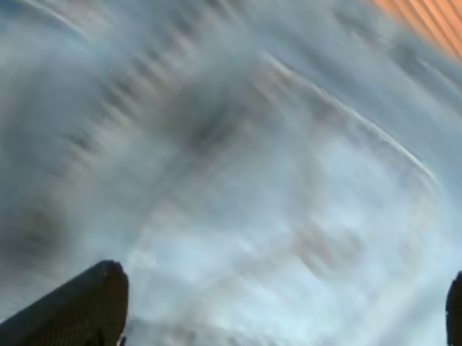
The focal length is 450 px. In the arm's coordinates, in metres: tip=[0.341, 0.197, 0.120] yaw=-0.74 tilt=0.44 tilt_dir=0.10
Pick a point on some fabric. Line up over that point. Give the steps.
Fabric: at (137, 99)
Going straight down, the gripper lands at: (207, 162)
Offset right in the picture ≈ -0.031 m
Offset up in the picture ≈ 0.030 m
Picture right, in the arm's axes = (cos(yaw), sin(yaw)) = (cos(-0.74), sin(-0.74)) = (0.738, -0.674)
Picture up, in the arm's axes = (-sin(yaw), cos(yaw)) = (0.674, 0.738)
Move = offset right × picture right + offset up × picture up = -0.031 × (0.738, -0.674) + 0.030 × (0.674, 0.738) = (-0.003, 0.043) m
Target = tip + move = (0.341, 0.197) + (-0.003, 0.043) = (0.338, 0.240) m
Distance to move = √((-0.003)² + 0.043²) = 0.043 m
Lined up before moving (within 0.02 m)? 0.043 ≥ 0.02, so no
